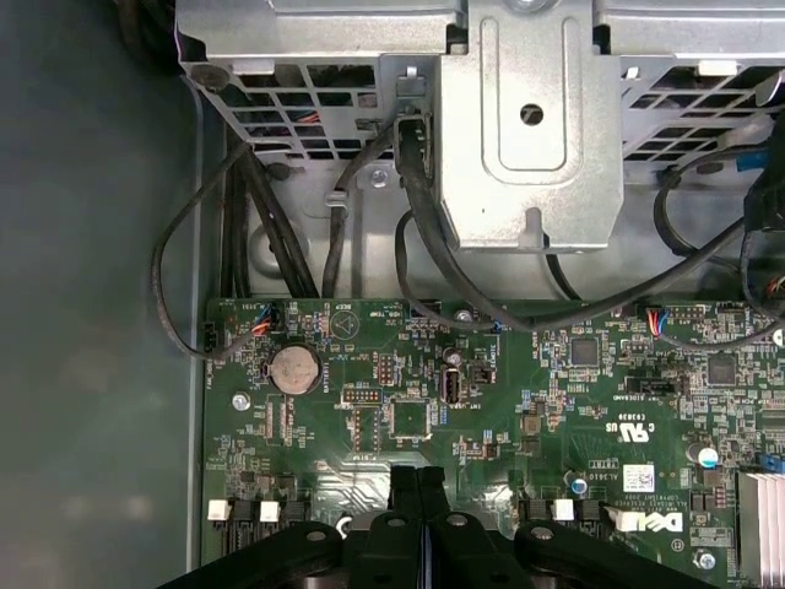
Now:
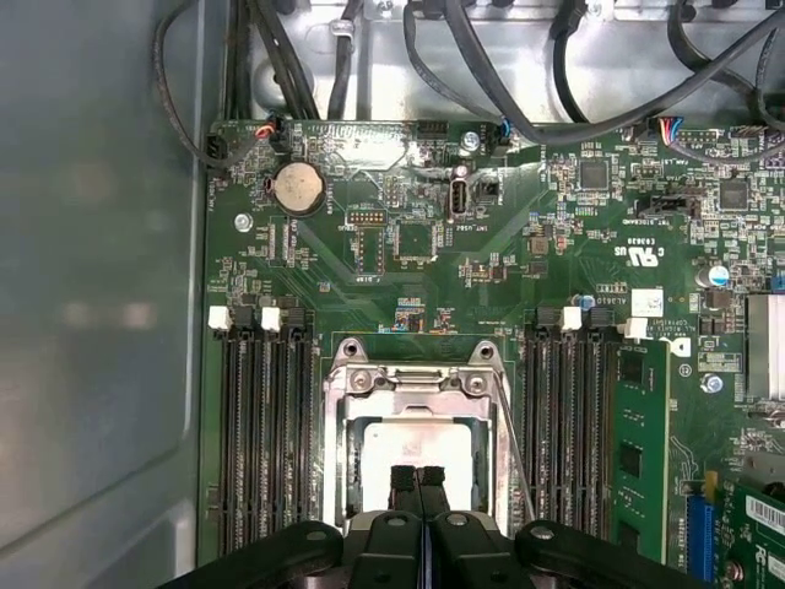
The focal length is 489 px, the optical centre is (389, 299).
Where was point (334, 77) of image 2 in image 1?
[328, 245]
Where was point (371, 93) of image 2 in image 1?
[365, 262]
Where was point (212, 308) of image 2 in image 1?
[212, 501]
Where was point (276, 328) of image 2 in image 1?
[274, 519]
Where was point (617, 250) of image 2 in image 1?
[608, 426]
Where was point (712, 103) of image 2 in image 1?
[698, 270]
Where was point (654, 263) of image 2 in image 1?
[645, 438]
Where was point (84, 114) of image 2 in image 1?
[84, 389]
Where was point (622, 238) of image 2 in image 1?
[613, 414]
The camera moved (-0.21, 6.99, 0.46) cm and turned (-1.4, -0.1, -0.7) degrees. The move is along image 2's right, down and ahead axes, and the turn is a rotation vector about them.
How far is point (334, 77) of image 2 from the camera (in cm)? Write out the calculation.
Match in image 1: (328, 245)
Lens distortion: small
With the camera's turn undone = (328, 245) rotated by (1.4, 0.1, 0.7) degrees = (329, 232)
Shift in y = 232 - 77 = 155 px
Pixels from centre = 232 - 299 = -67 px
Depth = (focal length * move down - pixels from centre * move ahead) / shift = (489 * 6.99 - (-67) * 0.46) / 155 = (3418.11 - (-30.82)) / 155 = 3448.93 / 155 = 22.3 cm
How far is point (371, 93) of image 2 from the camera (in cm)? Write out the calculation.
Match in image 1: (365, 262)
Lens distortion: small
With the camera's turn undone = (365, 262) rotated by (1.4, 0.1, 0.7) degrees = (366, 250)
Shift in y = 250 - 93 = 157 px
Pixels from centre = 250 - 299 = -49 px
Depth = (focal length * move down - pixels from centre * move ahead) / shift = (489 * 6.99 - (-49) * 0.46) / 157 = (3418.11 - (-22.54)) / 157 = 3440.65 / 157 = 21.9 cm
